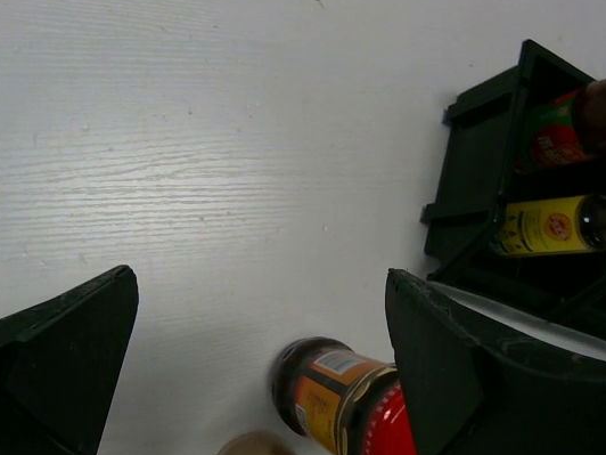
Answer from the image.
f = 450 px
- Is the separation between the loose red-lid jar at (346, 411) and the tool tip below 0.066 meters?
- no
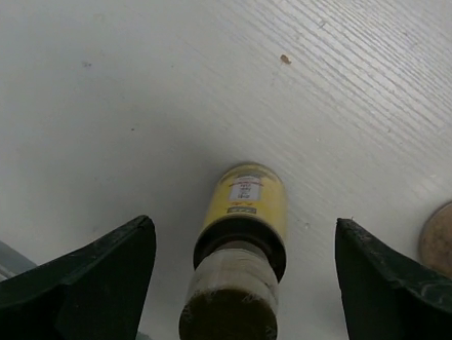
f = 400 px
- Is the separation between the slim yellow-capped bottle at (235, 269) and the tool tip below 0.07 meters?
- yes
